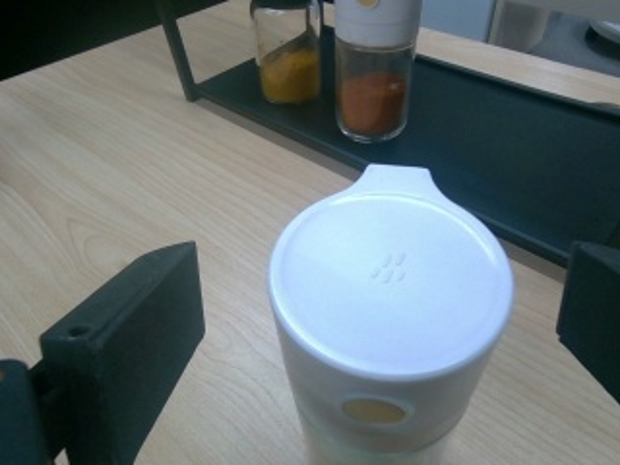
**Question:** Camera distance of the white flip lid at [390, 281]?
**Answer:** 130 mm

**Question:** Depth estimate for the spot at [531, 212], please.
**Answer:** 339 mm

**Question:** Find the real distance, not the image one, between the spot at [531, 212] and the white flip lid at [390, 281].
**Answer:** 266 mm

**Question:** How far away from the viewer does the spot at [392, 59] sit?
**Answer:** 348 mm

**Question:** Depth reading at the spot at [109, 51]?
**Answer:** 661 mm

**Question:** Which one is closer up, the spot at [543, 266] or the spot at [345, 227]?
**Answer:** the spot at [345, 227]

**Question:** Which is closer to the camera if you compare the spot at [97, 307] and the spot at [527, 340]?
**Answer:** the spot at [97, 307]

